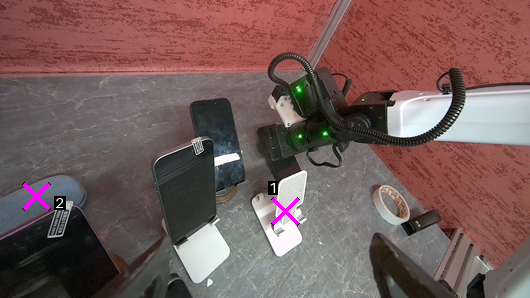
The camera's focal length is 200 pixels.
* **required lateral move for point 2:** left
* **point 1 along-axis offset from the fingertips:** 8 in
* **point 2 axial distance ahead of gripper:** 6 in
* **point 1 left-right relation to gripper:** right
